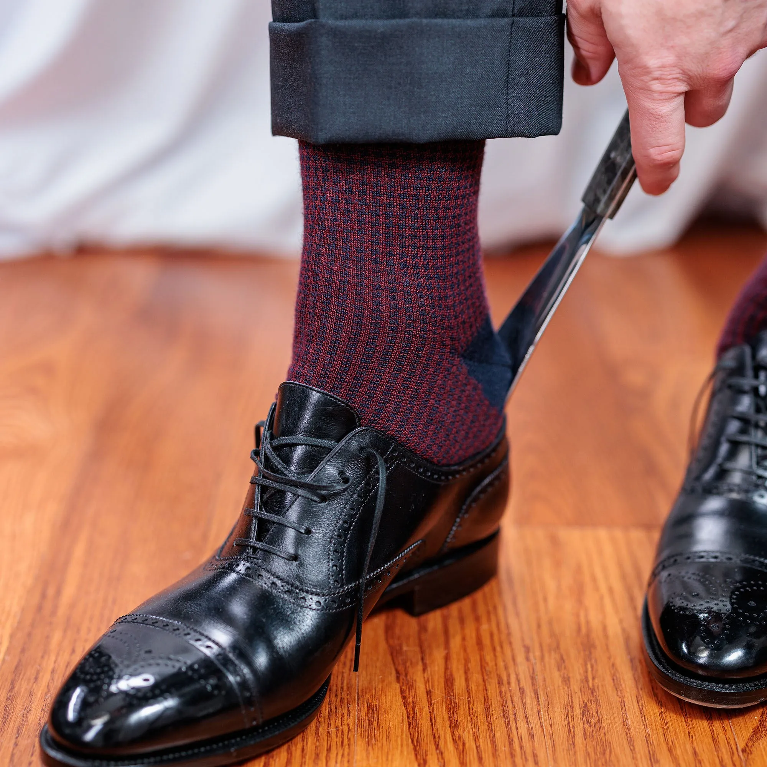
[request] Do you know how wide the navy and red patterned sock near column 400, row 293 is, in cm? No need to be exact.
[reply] 10 cm.
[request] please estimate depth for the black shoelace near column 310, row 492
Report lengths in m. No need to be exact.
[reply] 0.63 m.
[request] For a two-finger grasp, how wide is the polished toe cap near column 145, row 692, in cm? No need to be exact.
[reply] 8 cm.
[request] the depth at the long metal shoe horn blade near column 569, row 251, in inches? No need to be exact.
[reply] 29 in.
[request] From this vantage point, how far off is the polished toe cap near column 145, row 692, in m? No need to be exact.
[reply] 0.57 m.
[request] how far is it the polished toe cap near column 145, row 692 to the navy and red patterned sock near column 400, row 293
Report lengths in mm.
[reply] 231 mm.
